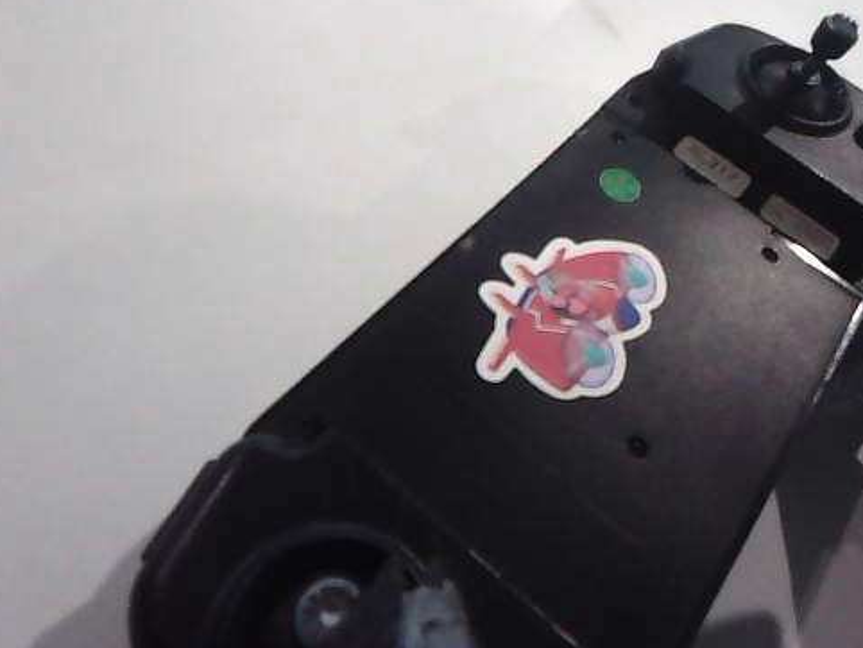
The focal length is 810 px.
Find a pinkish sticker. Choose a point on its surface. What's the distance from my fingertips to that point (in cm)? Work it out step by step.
Where the fingertips would meet: pixel (410, 591), depth: about 9.5 cm
Pinkish sticker: pixel (566, 315), depth: about 17.5 cm
Ahead = object depth - fingertip depth = 17.5 - 9.5 = 8.0 cm
Right of the fingertips: about 2.6 cm
Down from the fingertips: about -2.7 cm
Total distance = sqrt(ahead^2 + right^2 + down^2) = sqrt(8.0^2 + 2.6^2 + (-2.7)^2) = 8.8 cm
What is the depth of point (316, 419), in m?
0.147
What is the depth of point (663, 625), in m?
0.144
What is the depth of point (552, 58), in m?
0.256
